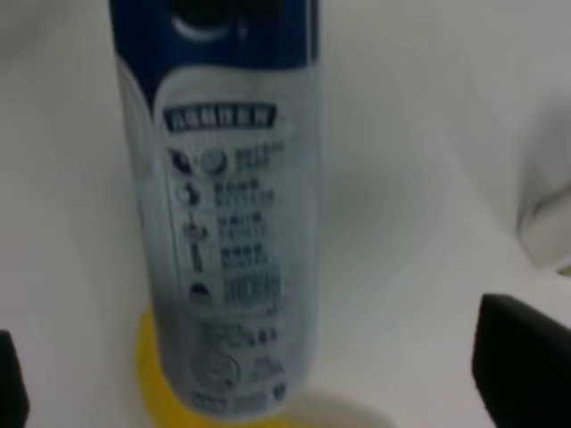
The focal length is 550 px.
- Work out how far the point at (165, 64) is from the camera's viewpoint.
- ~11.1 centimeters
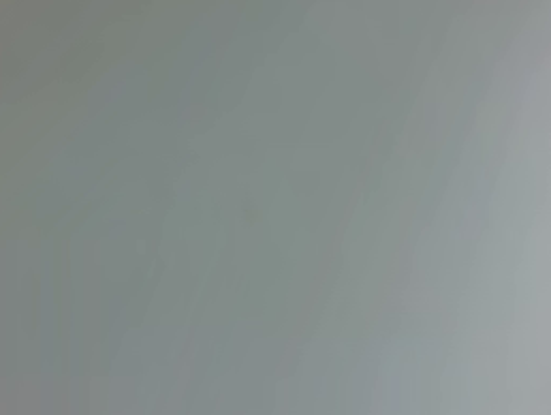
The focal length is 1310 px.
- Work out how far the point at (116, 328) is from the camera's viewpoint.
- ~41.6 centimeters
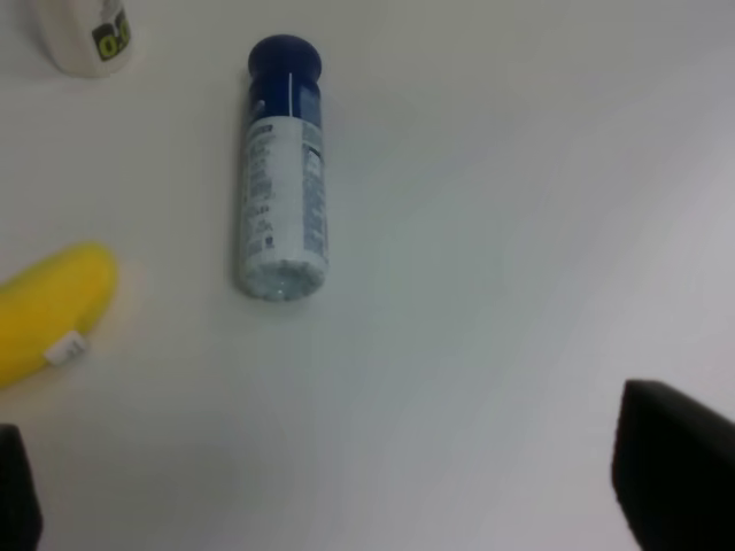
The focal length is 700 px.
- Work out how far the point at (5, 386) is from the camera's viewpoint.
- ~36.9 centimeters
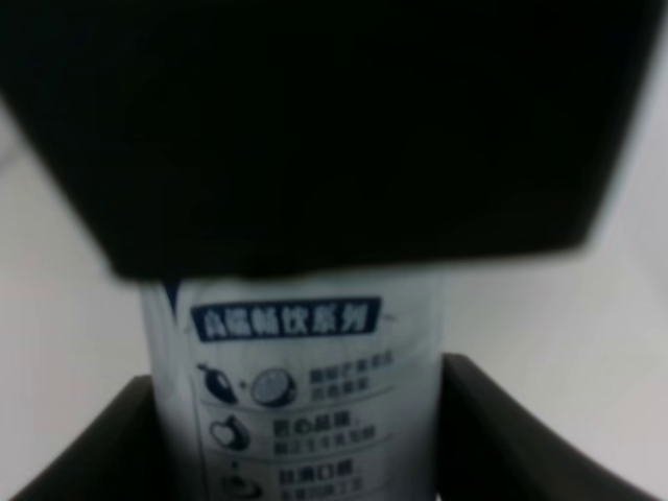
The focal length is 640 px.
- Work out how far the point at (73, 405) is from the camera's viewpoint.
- ~22.1 centimeters
